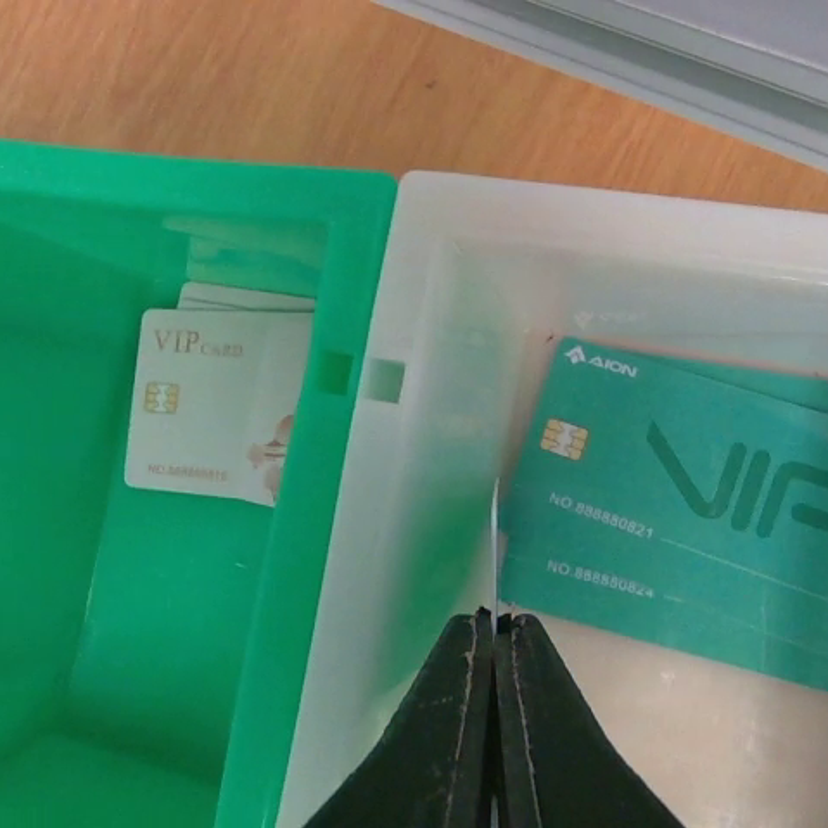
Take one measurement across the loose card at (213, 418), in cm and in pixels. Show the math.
Real size ~ 6.0 cm
Opposite edges: (203, 495), (231, 290)
Size in the image = sqrt((231 - 203)**2 + (495 - 290)**2) = 207 px
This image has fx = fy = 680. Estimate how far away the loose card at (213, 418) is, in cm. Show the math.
Distance from the camera = focal length * real size / size in the image = 680 * 6.0 / 207 = 19.7 cm
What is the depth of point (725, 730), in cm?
16.2
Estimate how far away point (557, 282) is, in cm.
12.6
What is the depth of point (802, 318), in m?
0.121
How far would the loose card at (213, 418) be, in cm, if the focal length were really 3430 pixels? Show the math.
Distance from the camera = focal length * real size / size in the image = 3430 * 6.0 / 207 = 99.4 cm
